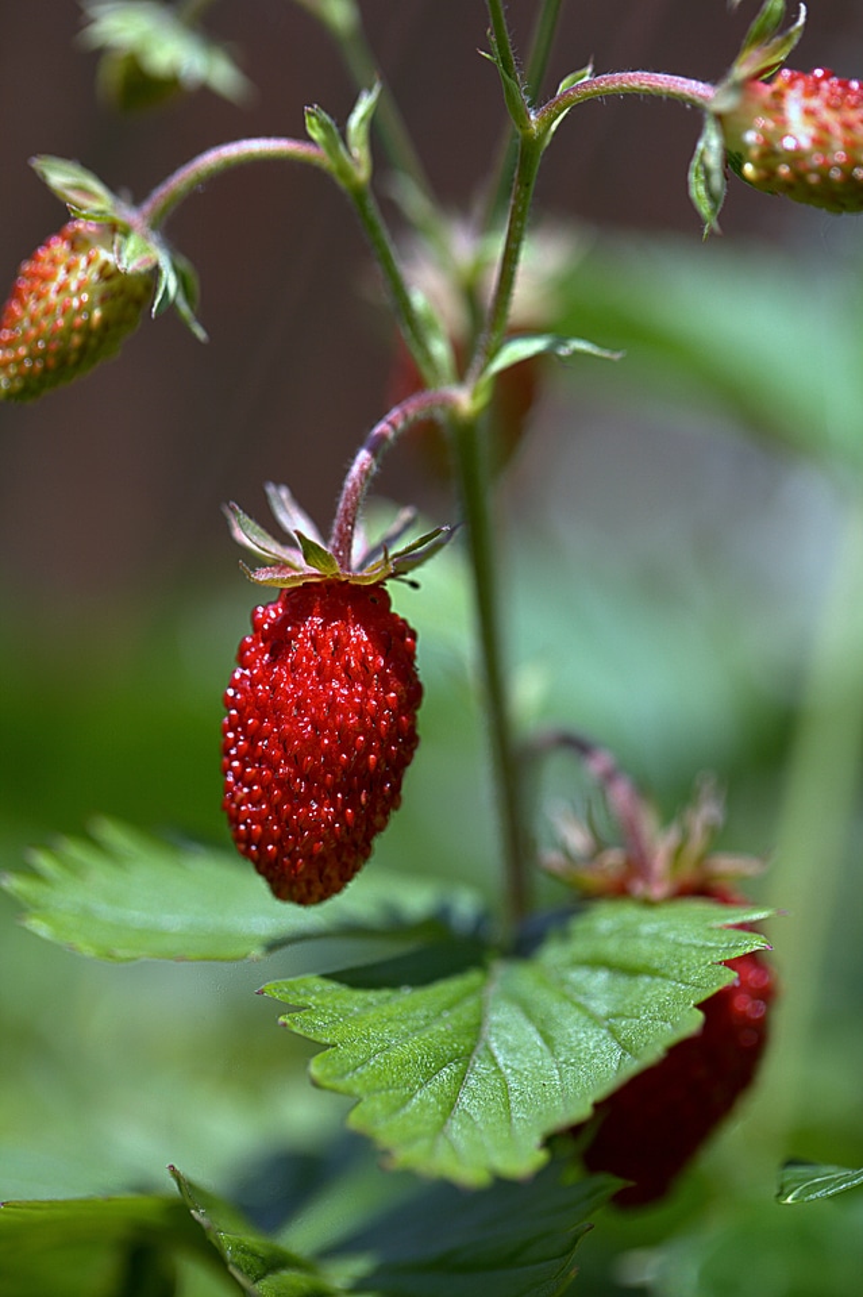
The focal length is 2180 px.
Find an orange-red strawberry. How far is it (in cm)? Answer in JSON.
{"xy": [318, 732], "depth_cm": 11.4}
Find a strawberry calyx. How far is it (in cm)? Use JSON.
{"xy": [322, 555], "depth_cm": 11.6}
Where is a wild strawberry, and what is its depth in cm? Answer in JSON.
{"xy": [729, 1015], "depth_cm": 12.7}
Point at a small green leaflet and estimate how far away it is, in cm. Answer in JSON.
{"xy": [516, 1034], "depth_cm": 11.5}
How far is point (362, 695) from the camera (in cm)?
11.4
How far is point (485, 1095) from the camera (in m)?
0.108
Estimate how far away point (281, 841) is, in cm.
11.4
